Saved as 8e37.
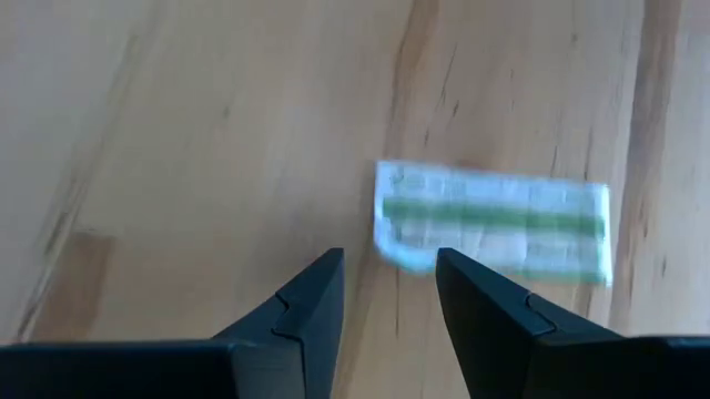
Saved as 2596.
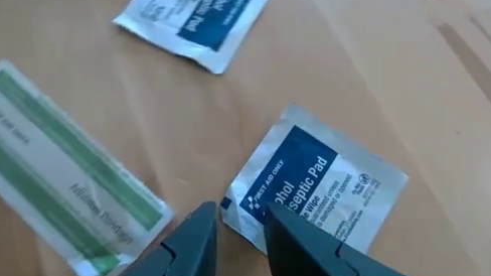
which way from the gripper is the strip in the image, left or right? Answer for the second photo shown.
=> left
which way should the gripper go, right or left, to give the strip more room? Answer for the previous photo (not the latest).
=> left
